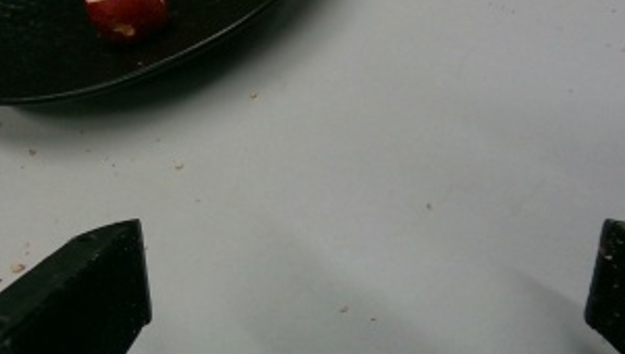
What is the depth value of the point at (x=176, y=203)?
15.1 centimetres
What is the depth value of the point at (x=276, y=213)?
14.0 centimetres
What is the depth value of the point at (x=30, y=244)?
15.4 centimetres
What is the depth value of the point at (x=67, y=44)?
21.0 centimetres
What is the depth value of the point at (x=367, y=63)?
17.3 centimetres
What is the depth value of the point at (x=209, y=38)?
16.2 centimetres
